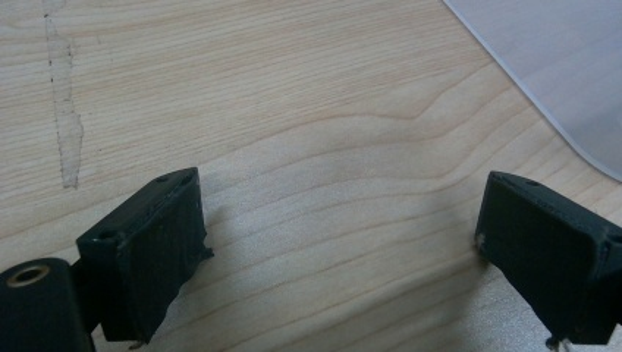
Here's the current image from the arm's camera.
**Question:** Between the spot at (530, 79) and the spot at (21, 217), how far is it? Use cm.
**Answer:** Around 18.8 cm, point to point.

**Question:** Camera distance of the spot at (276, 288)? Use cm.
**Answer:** Depth: 9.3 cm.

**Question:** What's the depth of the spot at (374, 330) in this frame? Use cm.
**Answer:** Estimated at 8.7 cm.

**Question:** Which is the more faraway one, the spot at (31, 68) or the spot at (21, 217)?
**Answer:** That's the spot at (31, 68).

